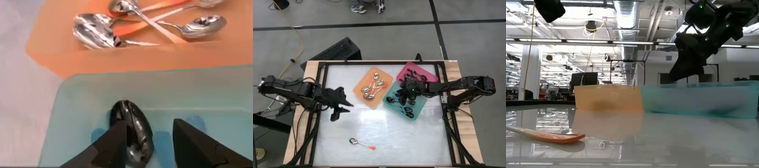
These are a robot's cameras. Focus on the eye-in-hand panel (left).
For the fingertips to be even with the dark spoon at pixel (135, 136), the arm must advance 0.066 meters.
